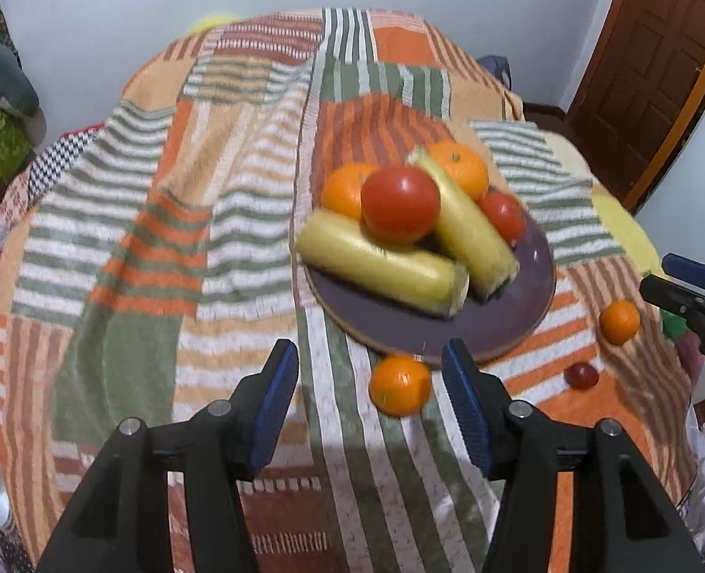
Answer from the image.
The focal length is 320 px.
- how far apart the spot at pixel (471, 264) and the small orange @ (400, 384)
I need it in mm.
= 93
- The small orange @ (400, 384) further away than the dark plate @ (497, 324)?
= No
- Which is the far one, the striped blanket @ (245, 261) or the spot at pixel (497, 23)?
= spot at pixel (497, 23)
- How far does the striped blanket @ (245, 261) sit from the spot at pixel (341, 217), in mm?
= 81
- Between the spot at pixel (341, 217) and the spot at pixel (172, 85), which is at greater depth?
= spot at pixel (172, 85)
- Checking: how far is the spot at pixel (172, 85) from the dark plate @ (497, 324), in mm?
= 478
